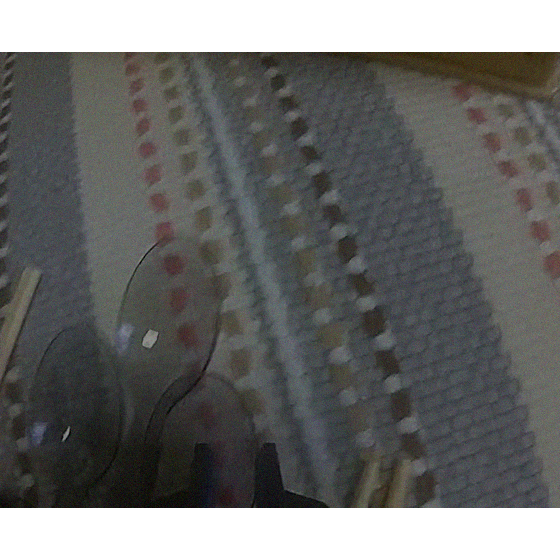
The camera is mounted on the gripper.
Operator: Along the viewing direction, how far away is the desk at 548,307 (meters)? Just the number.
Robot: 0.140
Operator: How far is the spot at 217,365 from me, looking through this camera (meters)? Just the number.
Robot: 0.144
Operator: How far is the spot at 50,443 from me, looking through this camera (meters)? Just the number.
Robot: 0.140
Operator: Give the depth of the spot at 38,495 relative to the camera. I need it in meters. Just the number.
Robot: 0.134
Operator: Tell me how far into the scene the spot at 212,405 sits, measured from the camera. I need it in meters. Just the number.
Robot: 0.140
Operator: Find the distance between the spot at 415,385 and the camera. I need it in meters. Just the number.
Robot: 0.136
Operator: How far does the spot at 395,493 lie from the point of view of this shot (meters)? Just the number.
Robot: 0.123
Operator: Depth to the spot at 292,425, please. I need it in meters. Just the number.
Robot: 0.136
